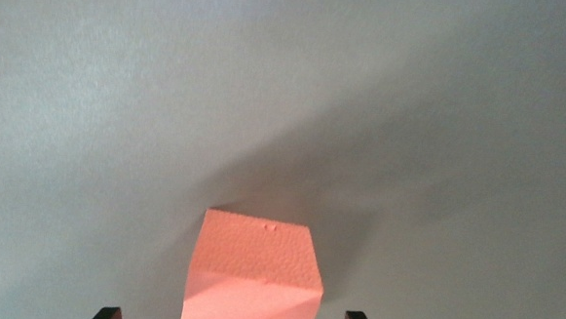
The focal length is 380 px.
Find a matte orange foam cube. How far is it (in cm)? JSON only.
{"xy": [252, 290], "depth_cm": 16.4}
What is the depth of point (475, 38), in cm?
17.8
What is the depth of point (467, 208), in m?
0.212
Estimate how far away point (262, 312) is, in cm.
16.8
